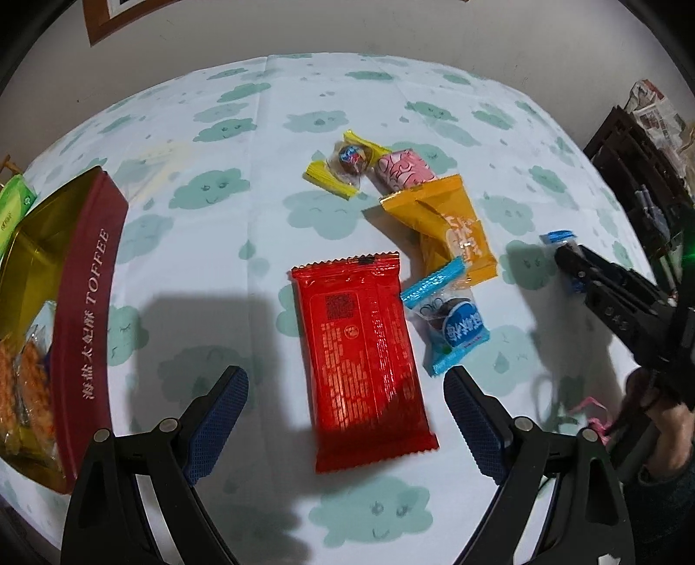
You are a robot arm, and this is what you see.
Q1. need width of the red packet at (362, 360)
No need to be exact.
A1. Roughly 5 centimetres

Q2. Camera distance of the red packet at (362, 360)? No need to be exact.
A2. Roughly 13 centimetres

